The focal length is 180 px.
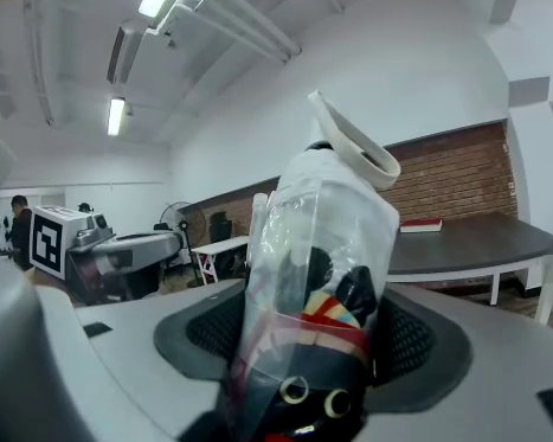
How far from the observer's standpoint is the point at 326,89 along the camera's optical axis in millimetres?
1431

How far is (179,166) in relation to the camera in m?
3.96

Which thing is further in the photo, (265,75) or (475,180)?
(265,75)

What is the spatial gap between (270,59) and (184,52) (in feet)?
3.96

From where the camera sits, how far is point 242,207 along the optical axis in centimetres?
278.6

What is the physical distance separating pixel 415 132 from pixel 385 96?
40.9 cm

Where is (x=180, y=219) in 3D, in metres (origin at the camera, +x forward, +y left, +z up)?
(4.310, 2.371, -0.015)

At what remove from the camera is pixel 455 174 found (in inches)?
38.01

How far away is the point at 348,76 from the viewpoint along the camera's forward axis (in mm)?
1250

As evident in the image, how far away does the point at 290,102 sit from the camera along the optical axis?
1733 millimetres

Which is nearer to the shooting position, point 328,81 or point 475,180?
point 475,180

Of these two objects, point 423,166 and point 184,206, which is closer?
point 423,166

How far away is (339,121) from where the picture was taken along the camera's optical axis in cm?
8.5

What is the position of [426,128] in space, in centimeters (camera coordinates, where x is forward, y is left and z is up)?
(94.9, -113.9, 68.9)

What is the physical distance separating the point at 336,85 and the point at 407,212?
1386 mm

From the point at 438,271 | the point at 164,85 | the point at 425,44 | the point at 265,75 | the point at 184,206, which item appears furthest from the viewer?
the point at 184,206

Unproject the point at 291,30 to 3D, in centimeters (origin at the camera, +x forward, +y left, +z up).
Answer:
(142.0, -7.4, 224.1)

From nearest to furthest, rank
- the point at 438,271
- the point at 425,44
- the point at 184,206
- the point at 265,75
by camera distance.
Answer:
1. the point at 438,271
2. the point at 425,44
3. the point at 265,75
4. the point at 184,206

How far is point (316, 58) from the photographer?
140.8 centimetres

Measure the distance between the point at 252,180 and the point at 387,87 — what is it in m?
1.87

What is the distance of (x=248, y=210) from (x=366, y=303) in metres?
2.69

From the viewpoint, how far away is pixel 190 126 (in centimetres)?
340.1

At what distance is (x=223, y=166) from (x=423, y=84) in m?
2.75
